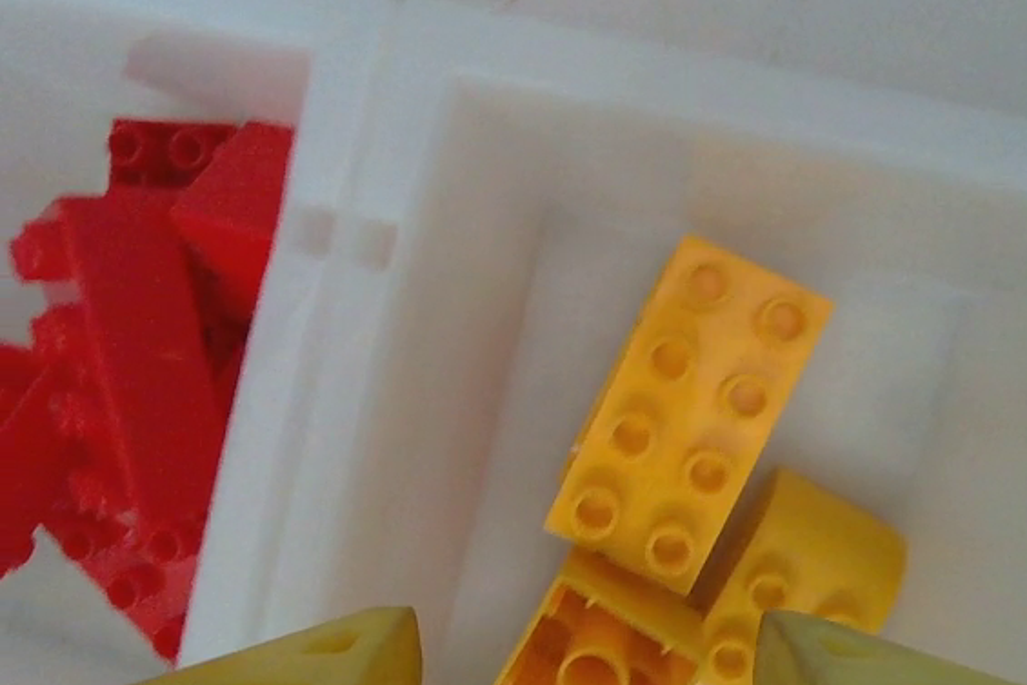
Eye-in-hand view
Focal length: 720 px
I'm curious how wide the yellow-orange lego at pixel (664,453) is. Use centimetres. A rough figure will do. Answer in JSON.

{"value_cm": 3}

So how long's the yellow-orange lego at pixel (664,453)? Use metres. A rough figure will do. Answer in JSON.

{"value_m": 0.06}

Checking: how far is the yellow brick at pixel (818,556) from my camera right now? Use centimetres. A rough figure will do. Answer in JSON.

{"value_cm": 15}

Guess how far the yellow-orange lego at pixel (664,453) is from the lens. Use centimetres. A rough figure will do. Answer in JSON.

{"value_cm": 14}

